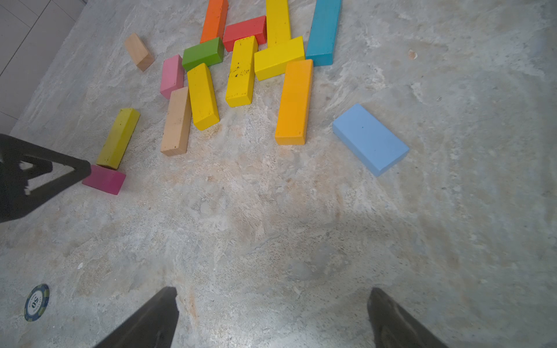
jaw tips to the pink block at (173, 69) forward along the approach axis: 0.28 metres
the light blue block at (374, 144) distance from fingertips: 0.14 metres
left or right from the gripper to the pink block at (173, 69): Left
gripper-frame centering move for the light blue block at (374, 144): 0.09 metres to the right / 0.04 metres up
